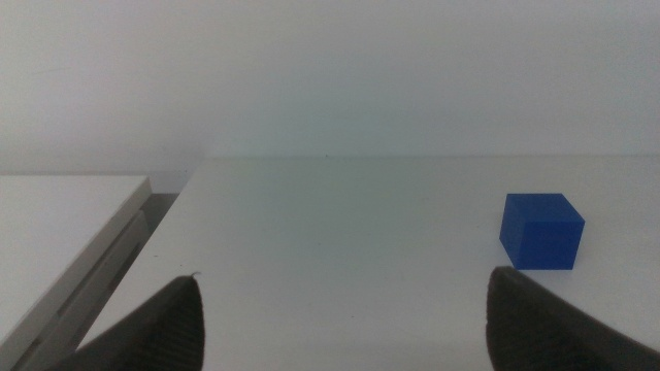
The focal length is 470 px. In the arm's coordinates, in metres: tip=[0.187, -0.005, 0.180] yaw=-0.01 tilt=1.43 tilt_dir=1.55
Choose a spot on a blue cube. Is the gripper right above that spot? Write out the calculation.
Blue cube: at (541, 231)
Going straight down, the gripper lands: below the picture
Offset right in the picture: about 0.178 m
Offset up in the picture: about 0.236 m
Picture right, in the arm's axes = (cos(yaw), sin(yaw)) = (cos(-0.01), sin(-0.01)) = (1.000, -0.010)
Picture up, in the arm's axes = (-sin(yaw), cos(yaw)) = (0.010, 1.000)
Move = offset right * picture right + offset up * picture up = 0.178 * (1.000, -0.010) + 0.236 * (0.010, 1.000) = (0.180, 0.234) m
New position = tip + move = (0.187, -0.005) + (0.180, 0.234) = (0.367, 0.229) m
Length of the move = sqrt(0.180^2 + 0.234^2) = 0.295 m
Lined up (within 0.02 m)? 0.295 >= 0.02, so no
